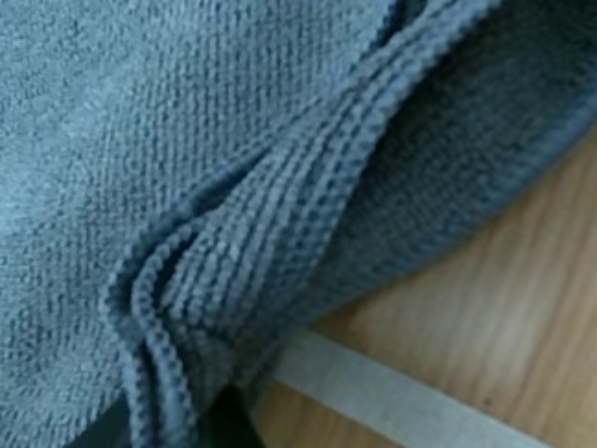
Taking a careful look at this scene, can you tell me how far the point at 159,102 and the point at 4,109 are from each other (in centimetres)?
5.1

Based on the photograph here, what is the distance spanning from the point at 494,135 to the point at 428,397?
0.048m

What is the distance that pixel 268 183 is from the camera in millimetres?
112

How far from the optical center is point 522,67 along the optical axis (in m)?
0.119

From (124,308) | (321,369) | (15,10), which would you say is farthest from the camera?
(15,10)

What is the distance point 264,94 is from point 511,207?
1.96 inches

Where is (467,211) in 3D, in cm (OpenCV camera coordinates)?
(2.8, -0.2, 12.2)

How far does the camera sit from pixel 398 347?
0.440 ft

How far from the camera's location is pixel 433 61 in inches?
4.37

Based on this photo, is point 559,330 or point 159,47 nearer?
point 559,330

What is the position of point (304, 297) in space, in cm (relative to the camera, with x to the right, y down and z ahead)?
(0.1, 1.3, 12.4)

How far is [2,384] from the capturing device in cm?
14.6

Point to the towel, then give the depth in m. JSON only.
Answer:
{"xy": [19, 89], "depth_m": 0.167}

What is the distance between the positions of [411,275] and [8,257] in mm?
84

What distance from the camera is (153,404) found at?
0.321ft

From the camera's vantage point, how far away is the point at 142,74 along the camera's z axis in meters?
0.146

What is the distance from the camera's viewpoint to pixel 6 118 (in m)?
0.167

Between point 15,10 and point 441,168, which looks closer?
point 441,168
